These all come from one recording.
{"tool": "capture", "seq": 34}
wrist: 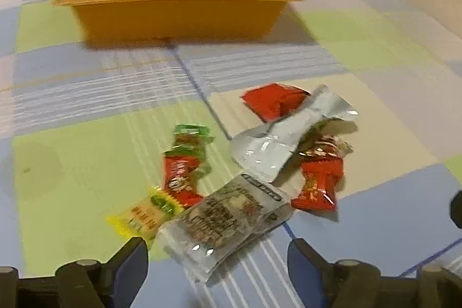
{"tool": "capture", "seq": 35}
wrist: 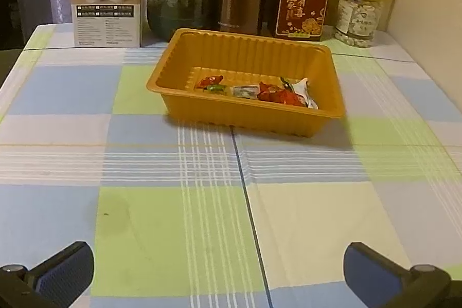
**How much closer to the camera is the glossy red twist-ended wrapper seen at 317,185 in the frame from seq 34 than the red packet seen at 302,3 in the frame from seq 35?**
47 cm

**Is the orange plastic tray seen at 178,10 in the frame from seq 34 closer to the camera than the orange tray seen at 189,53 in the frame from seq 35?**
Yes

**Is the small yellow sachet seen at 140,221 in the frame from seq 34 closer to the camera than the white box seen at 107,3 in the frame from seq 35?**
Yes

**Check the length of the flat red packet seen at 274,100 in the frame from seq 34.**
6 cm

